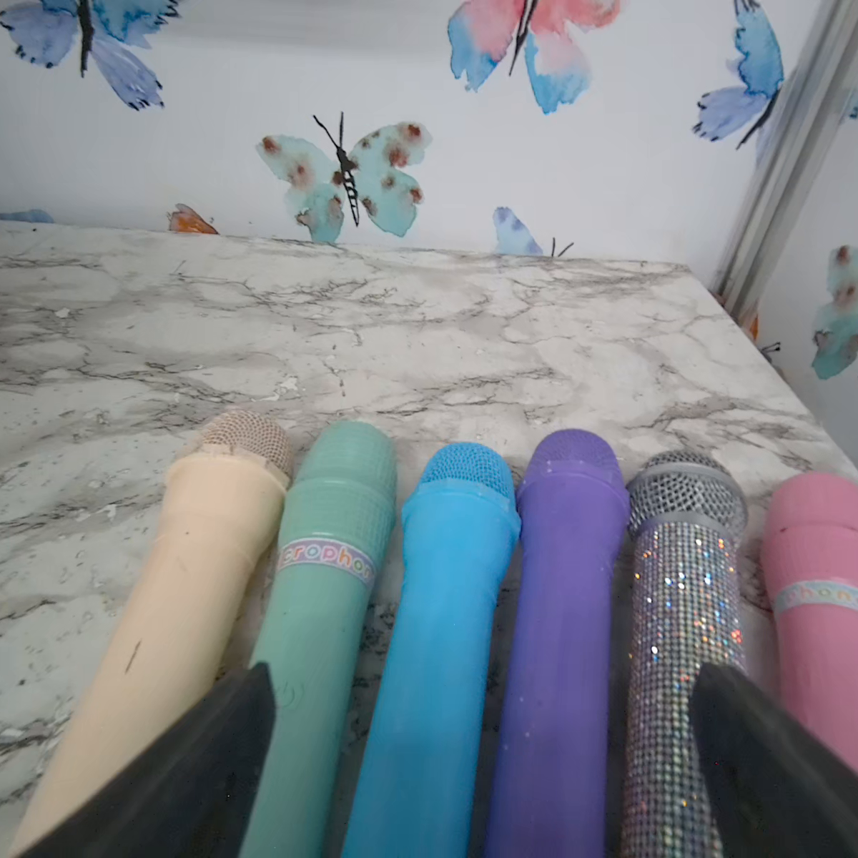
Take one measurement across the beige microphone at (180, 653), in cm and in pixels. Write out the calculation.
Actual size ≈ 3.2 cm
Edges: (117, 627), (217, 669)
Size in the image = sqrt((217 - 117)^2 + (669 - 627)^2) = 108 px
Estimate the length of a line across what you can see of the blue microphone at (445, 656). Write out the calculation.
Actual size ≈ 3.2 cm
Edges: (390, 647), (487, 664)
Size in the image = sqrt((487 - 390)^2 + (664 - 647)^2) = 98 px
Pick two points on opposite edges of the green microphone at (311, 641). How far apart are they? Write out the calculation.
Actual size ≈ 3.2 cm
Edges: (260, 630), (357, 652)
Size in the image = sqrt((357 - 260)^2 + (652 - 630)^2) = 99 px
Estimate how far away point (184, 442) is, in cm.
25.6
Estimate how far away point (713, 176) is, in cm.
43.9
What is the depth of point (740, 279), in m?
0.465
